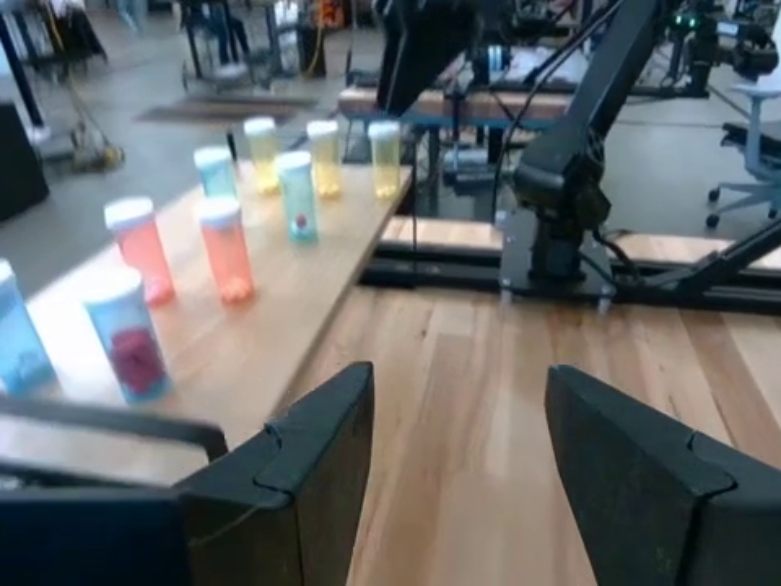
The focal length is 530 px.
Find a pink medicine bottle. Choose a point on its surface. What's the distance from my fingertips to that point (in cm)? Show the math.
Where the fingertips would meet: at (470, 389), depth ~ 11.0 cm
Pink medicine bottle: at (127, 212), depth ~ 30.2 cm
Ahead = object depth - fingertip depth = 30.2 - 11.0 = 19.2 cm
Right of the fingertips ~ -18.0 cm
Down from the fingertips ~ -6.8 cm
Distance = sqrt(ahead**2 + right**2 + down**2) = sqrt(19.2**2 + (-18.0)**2 + (-6.8)**2) = 27.2 cm
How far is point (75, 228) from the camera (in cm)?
276.0
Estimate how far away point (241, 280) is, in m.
0.327
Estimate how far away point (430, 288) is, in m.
0.619
